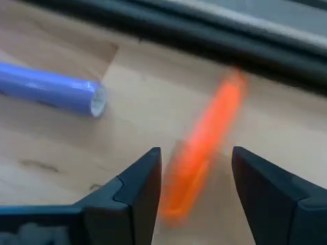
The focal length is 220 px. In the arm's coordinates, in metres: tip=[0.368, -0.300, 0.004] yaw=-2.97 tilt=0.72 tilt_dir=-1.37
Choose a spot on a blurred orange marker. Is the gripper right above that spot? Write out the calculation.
Blurred orange marker: at (201, 147)
Where the gripper would land: (200, 161)
Offset right in the image: about 0.001 m
Offset up in the image: about 0.008 m
Image right, in the arm's axes = (cos(yaw), sin(yaw)) = (cos(-2.97), sin(-2.97)) = (-0.985, -0.171)
Image up, in the arm's axes = (-sin(yaw), cos(yaw)) = (0.171, -0.985)
Move = offset right * image right + offset up * image up = 0.001 * (-0.985, -0.171) + 0.008 * (0.171, -0.985) = (0.000, -0.008) m
Target = tip + move = (0.368, -0.300) + (0.000, -0.008) = (0.368, -0.308) m
Distance to move = sqrt(0.000^2 + (-0.008)^2) = 0.008 m
Lined up (within 0.02 m)? 0.008 < 0.02, so yes
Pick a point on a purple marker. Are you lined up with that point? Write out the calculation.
Purple marker: at (31, 85)
Where the gripper would land: (200, 161)
Offset right in the image: about -0.087 m
Offset up in the image: about 0.035 m
Image right, in the arm's axes = (cos(yaw), sin(yaw)) = (cos(-2.97), sin(-2.97)) = (-0.985, -0.171)
Image up, in the arm's axes = (-sin(yaw), cos(yaw)) = (0.171, -0.985)
Move = offset right * image right + offset up * image up = -0.087 * (-0.985, -0.171) + 0.035 * (0.171, -0.985) = (0.092, -0.020) m
Target = tip + move = (0.368, -0.300) + (0.092, -0.020) = (0.460, -0.320) m
Distance to move = sqrt(0.092^2 + (-0.020)^2) = 0.094 m
Lined up (within 0.02 m)? 0.094 >= 0.02, so no
